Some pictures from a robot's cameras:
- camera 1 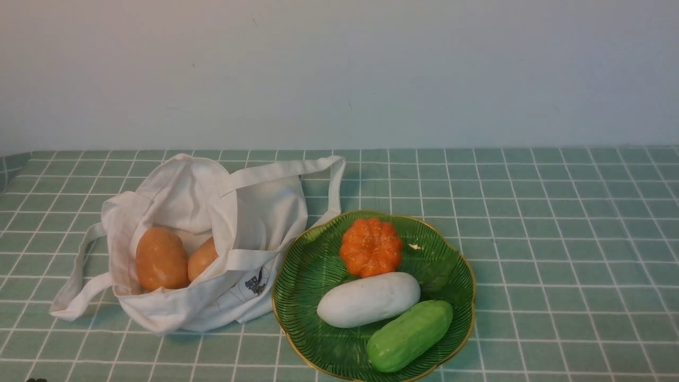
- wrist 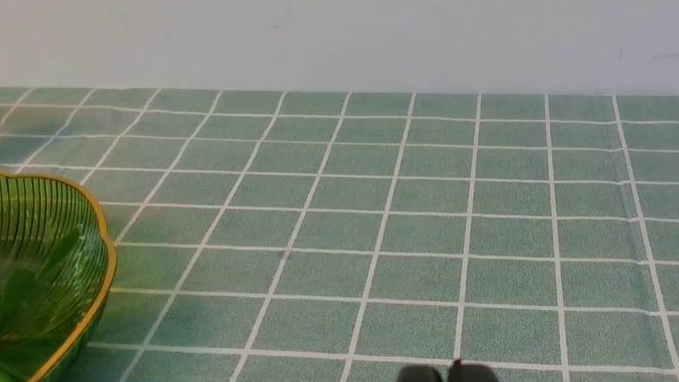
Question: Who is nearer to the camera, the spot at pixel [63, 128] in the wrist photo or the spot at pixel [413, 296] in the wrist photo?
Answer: the spot at pixel [413, 296] in the wrist photo

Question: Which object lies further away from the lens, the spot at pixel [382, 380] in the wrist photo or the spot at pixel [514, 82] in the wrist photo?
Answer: the spot at pixel [514, 82] in the wrist photo

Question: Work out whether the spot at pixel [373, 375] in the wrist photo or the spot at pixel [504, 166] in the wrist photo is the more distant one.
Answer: the spot at pixel [504, 166] in the wrist photo

